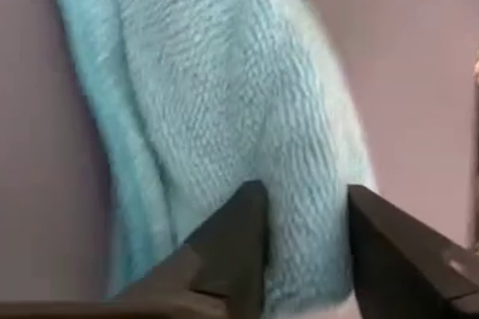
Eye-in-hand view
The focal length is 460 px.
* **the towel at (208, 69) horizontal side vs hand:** left
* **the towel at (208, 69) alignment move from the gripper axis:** left by 0.9 inches; up by 1.3 inches
